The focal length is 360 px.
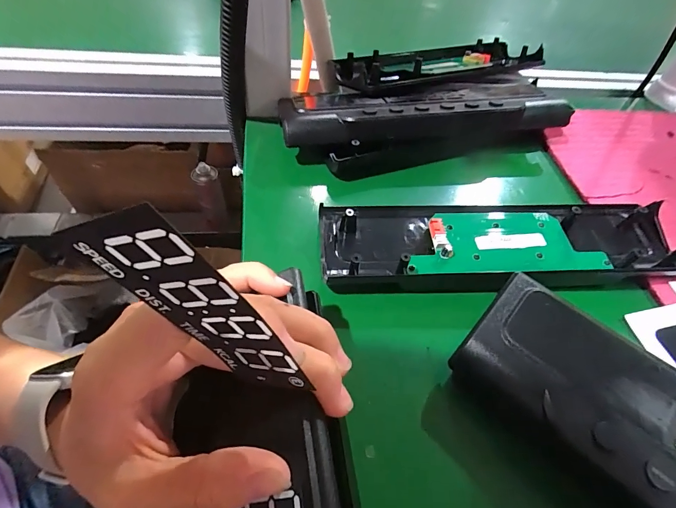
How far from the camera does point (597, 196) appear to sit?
0.296m

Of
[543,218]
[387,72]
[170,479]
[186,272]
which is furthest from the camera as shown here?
[387,72]

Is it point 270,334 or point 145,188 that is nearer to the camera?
point 270,334

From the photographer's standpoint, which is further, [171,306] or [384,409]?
[384,409]

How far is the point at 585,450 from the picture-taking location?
0.159m

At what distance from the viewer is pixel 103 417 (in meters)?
0.121

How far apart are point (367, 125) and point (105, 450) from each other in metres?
0.250

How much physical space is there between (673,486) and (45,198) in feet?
5.227

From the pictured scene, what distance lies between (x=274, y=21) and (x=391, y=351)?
26.3 centimetres

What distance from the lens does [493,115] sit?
0.298m

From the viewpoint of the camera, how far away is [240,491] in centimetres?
12.1

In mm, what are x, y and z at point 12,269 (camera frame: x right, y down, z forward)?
(-735, 34, 823)

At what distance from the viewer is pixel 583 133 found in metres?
0.348

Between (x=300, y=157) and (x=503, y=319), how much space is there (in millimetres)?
201

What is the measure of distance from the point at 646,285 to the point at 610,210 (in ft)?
0.202

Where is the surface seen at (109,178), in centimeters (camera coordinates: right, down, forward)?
(-59.1, -19.5, 94.2)

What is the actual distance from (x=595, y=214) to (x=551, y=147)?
0.089 m

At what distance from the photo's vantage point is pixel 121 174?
0.946 m

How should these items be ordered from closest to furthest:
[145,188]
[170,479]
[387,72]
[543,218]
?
[170,479] < [543,218] < [387,72] < [145,188]

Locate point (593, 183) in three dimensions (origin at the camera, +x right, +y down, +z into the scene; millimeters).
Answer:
(213, -59, 305)

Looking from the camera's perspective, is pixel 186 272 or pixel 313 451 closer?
pixel 186 272

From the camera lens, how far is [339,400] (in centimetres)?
14.2

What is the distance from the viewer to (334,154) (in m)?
0.279
